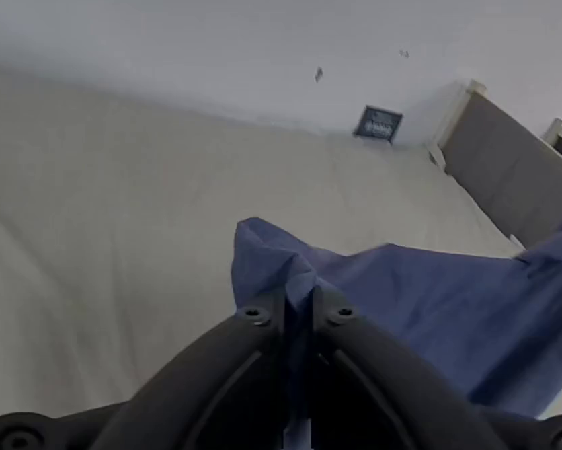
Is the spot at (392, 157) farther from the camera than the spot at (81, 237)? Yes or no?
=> Yes.
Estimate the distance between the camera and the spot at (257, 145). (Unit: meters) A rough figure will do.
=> 1.01 meters.
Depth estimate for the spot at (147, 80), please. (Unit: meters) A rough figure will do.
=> 0.99 meters.
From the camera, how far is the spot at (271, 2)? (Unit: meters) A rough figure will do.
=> 0.92 meters.
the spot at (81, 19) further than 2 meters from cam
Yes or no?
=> No.
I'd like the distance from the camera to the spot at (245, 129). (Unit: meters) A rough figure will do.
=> 1.05 meters.
